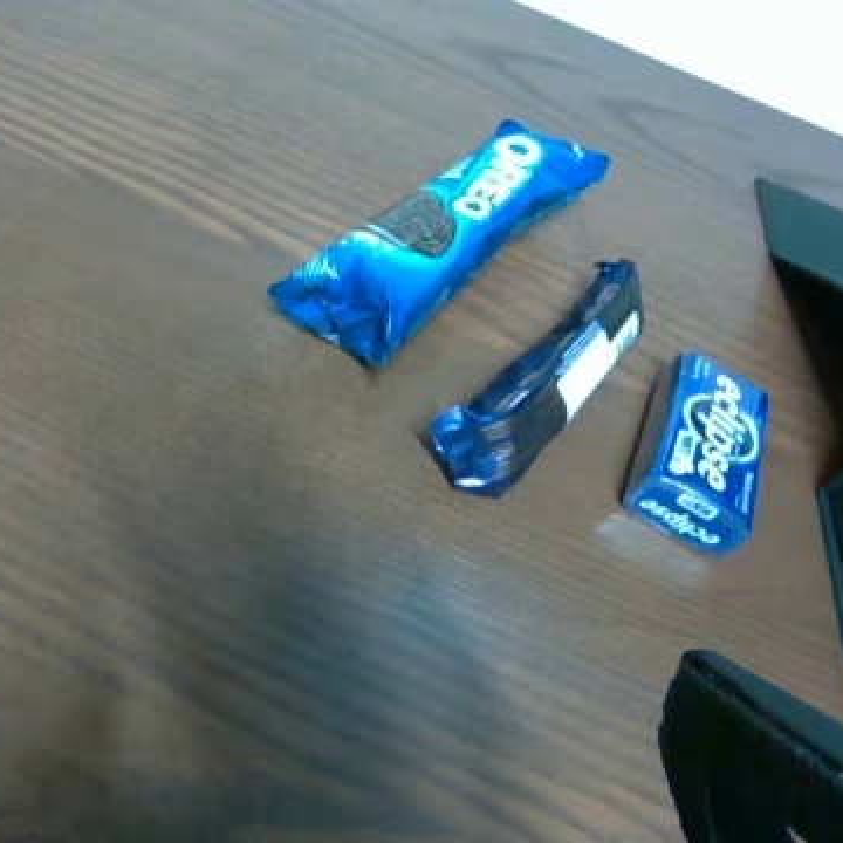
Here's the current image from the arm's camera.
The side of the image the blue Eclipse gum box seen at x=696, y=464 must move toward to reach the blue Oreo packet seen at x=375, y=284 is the left.
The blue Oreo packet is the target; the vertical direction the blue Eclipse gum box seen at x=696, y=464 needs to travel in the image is up.
